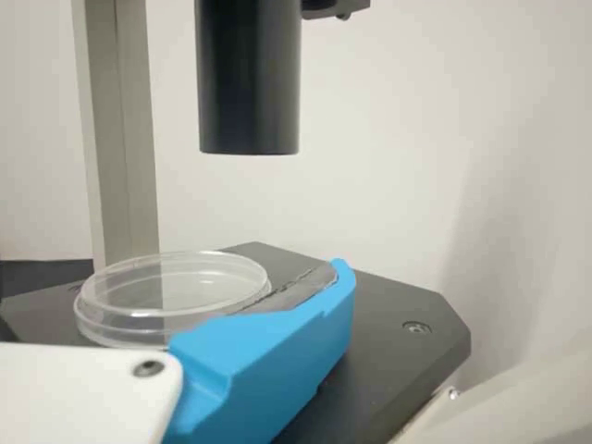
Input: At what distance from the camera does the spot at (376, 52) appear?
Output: About 43.2 cm from the camera.
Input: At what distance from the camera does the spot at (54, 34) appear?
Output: About 74.3 cm from the camera.
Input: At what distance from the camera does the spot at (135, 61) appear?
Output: About 26.8 cm from the camera.
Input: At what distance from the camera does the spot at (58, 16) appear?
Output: About 73.2 cm from the camera.
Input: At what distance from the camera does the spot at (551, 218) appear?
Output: About 37.8 cm from the camera.
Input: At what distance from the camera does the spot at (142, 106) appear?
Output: About 28.0 cm from the camera.
